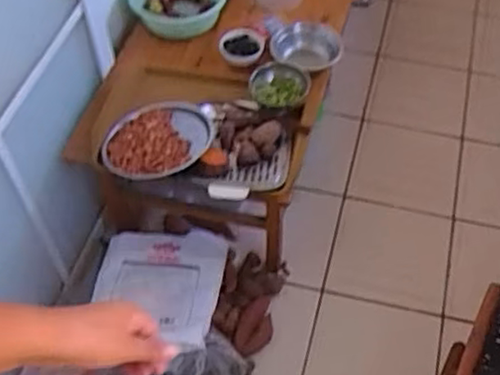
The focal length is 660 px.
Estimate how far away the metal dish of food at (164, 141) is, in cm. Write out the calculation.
Opposite edges: (101, 160), (213, 122)
True size ≈ 24.1 cm
Apparent size = √((213 − 101)² + (160 − 122)²) = 118 px
Distance from the camera = focal length × true size / apparent size = 660 × 24.1 / 118 = 134.8 cm
